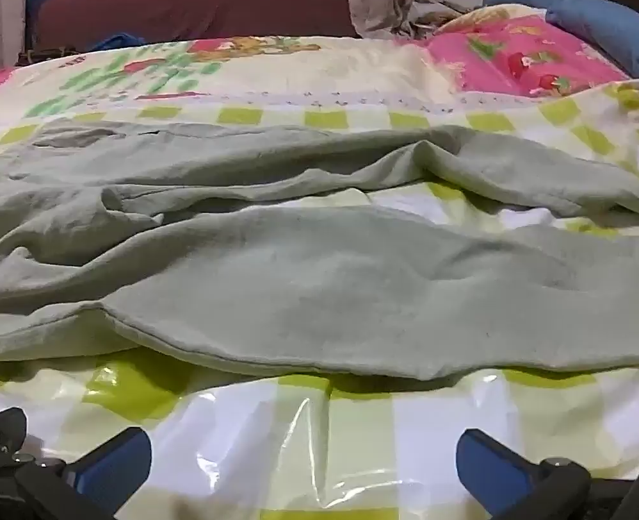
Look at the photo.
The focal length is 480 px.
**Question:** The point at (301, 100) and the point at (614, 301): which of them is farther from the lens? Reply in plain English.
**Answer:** Probably the point at (301, 100).

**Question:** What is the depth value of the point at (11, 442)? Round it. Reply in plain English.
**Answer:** That's 13 centimetres.

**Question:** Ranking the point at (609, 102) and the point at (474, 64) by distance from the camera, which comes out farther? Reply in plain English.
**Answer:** The point at (474, 64), it's more distant.

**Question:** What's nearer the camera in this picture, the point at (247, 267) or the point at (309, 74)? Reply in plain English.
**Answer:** The point at (247, 267) is in front.

